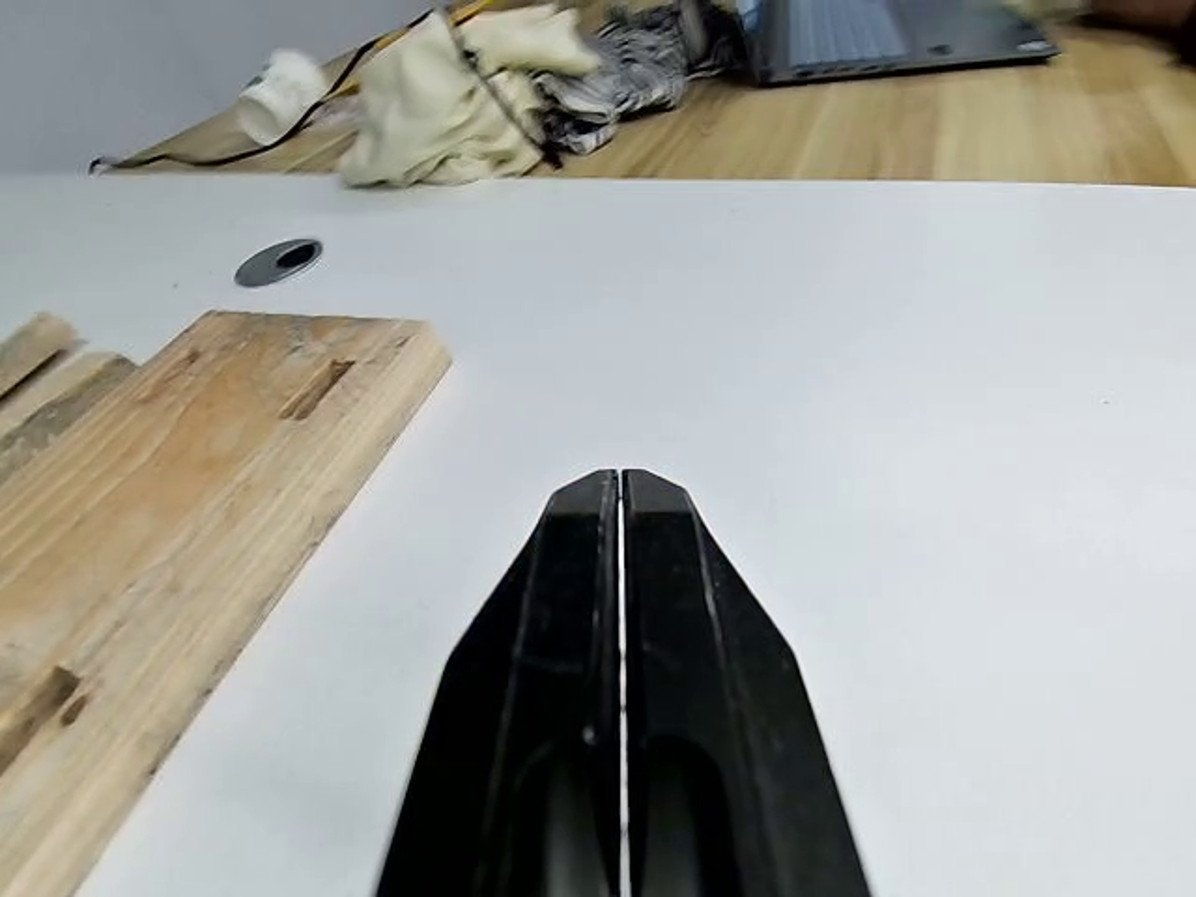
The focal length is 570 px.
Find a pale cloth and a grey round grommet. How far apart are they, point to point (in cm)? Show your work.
Pale cloth: at (434, 126), depth ≈ 40.6 cm
Grey round grommet: at (292, 256), depth ≈ 40.2 cm
Offset across the image ≈ 13.7 cm
Depth offset = 40.6 - 40.2 = 0.4 cm
Distance = √(offset across the image² + depth offset²) = √(13.7² + 0.4²) = 13.7 cm
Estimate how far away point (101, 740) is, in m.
0.16
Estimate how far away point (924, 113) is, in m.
0.41
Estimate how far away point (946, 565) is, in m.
0.18
